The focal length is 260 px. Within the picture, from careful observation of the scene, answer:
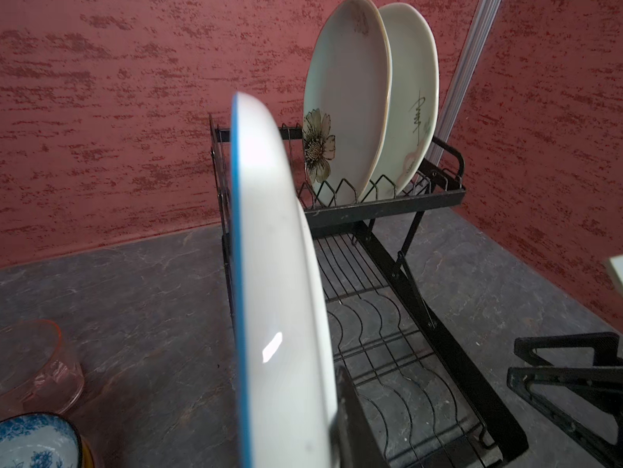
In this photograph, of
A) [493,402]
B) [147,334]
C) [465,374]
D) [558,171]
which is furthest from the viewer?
[558,171]

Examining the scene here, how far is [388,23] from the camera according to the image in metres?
0.274

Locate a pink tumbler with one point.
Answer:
[15,365]

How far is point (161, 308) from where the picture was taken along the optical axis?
0.432 metres

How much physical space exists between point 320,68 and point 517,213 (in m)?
0.620

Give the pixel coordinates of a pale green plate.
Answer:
(346,101)

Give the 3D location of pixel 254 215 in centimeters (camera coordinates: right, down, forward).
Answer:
(-1.4, -0.4, 6.4)

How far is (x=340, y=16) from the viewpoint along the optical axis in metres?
0.271

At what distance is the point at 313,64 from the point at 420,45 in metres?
0.142

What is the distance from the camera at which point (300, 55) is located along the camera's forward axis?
49.6 centimetres

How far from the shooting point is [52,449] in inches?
9.35

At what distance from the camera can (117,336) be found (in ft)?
1.289

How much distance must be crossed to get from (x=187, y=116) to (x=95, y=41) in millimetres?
141

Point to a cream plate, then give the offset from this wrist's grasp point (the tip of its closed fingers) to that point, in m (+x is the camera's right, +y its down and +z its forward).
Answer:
(414, 93), offset (0.102, -0.181, 0.164)

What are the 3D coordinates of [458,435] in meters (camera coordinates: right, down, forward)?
(0.183, 0.234, 0.327)

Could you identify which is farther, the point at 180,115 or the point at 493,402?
the point at 180,115

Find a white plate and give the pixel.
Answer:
[278,303]

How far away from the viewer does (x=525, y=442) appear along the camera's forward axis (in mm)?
276

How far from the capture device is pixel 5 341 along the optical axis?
294mm

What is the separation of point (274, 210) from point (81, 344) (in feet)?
1.550

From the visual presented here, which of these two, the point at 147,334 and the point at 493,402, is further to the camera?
the point at 147,334
